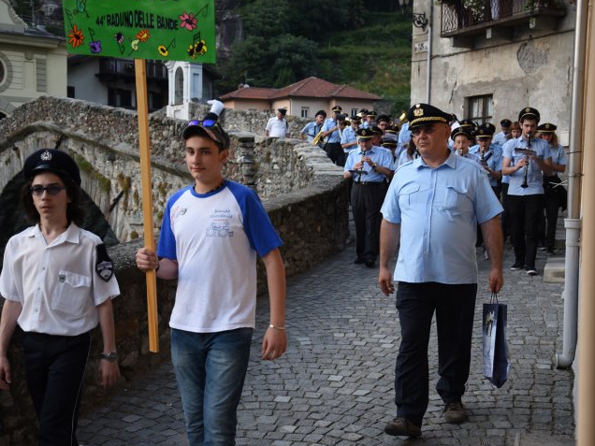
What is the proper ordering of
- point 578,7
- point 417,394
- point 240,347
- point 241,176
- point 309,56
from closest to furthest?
point 240,347 → point 417,394 → point 578,7 → point 241,176 → point 309,56

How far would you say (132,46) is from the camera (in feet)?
11.3

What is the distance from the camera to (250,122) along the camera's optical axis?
74.1ft

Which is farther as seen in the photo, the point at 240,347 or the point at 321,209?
the point at 321,209

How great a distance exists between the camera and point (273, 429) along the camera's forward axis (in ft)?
14.2

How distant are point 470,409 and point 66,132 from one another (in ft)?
53.5

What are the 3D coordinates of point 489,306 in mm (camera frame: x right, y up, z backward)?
(1137, -492, -4254)

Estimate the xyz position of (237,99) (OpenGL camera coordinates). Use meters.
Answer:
(-4.03, 8.26, -48.29)

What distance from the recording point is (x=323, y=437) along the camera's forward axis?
13.7 feet

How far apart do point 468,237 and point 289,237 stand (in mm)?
4822

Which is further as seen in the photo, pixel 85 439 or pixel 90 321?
pixel 85 439

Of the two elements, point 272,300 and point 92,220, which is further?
point 92,220

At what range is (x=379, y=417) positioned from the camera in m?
4.44

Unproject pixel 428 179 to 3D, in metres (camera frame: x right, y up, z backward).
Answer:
(0.75, 0.25, -4.13)

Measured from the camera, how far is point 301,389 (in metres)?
5.01

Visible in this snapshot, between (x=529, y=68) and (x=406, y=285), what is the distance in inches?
542

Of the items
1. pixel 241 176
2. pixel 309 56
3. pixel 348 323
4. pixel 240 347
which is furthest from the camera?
pixel 309 56

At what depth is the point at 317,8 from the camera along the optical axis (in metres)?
74.0

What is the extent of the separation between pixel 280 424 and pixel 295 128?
54.8 feet

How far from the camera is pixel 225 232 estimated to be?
10.0 ft

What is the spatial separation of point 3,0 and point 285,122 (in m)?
26.7

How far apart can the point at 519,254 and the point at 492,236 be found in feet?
17.0

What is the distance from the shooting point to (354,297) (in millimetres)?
7874
